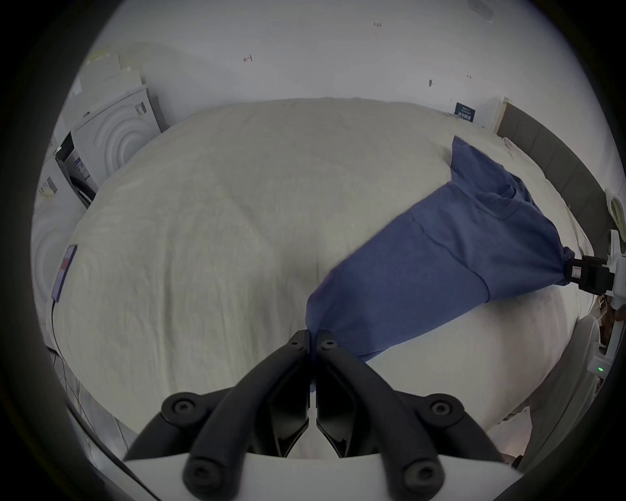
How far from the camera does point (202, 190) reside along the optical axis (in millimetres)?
253

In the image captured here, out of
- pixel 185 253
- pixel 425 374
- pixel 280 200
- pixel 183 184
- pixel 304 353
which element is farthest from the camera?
pixel 183 184

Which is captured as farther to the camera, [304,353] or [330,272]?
[330,272]

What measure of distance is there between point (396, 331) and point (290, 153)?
0.314 meters

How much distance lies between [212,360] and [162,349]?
63 mm

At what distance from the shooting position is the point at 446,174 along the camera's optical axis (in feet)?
0.920

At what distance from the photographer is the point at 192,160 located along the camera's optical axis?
0.315 m

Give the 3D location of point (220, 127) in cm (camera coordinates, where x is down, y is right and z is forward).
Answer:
(-37.3, -28.0, 43.2)

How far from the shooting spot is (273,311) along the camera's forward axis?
15.6cm

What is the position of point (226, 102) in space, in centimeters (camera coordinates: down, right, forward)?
(-83.4, -48.6, 73.8)

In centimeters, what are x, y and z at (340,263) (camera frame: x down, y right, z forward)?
(1.2, 2.6, 17.9)

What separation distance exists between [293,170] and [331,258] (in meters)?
0.164

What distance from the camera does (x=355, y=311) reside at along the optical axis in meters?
0.146

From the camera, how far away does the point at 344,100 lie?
644mm

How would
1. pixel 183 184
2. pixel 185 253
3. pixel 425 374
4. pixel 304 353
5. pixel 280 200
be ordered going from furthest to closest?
pixel 183 184
pixel 280 200
pixel 185 253
pixel 425 374
pixel 304 353

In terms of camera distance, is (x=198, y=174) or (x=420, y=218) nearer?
(x=420, y=218)

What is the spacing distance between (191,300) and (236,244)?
0.079m

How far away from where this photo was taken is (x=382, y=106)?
23.65 inches

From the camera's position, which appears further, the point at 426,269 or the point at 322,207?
the point at 322,207

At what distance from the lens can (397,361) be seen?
0.431 ft

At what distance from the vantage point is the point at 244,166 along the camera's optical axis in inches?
11.10

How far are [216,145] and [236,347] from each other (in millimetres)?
420

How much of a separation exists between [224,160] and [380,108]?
2.091 ft
